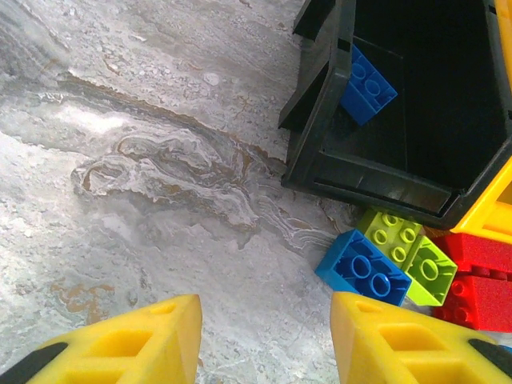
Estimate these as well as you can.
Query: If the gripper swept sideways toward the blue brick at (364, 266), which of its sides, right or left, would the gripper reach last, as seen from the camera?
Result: right
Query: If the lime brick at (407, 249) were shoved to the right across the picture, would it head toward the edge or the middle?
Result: the edge
